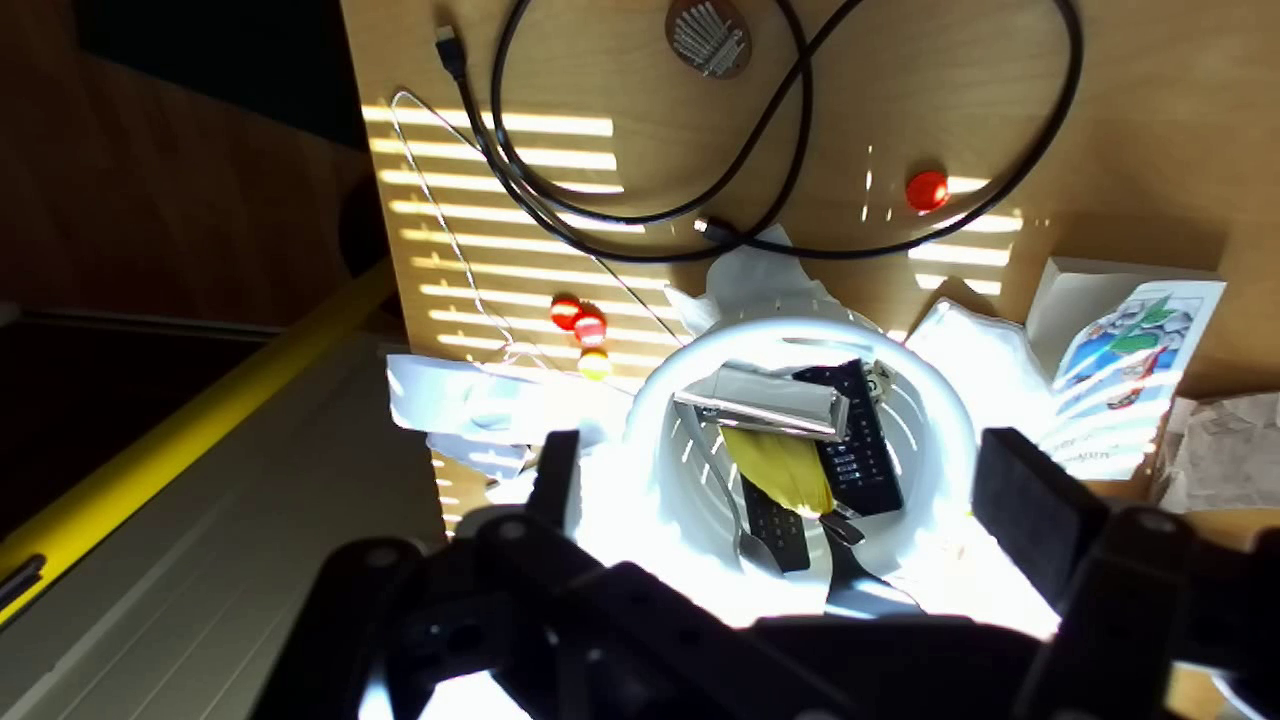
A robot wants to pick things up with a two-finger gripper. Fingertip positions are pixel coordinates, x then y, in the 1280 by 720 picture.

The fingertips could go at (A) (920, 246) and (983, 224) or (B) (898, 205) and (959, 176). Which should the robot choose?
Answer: B

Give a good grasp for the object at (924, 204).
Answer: [[900, 182], [955, 198]]

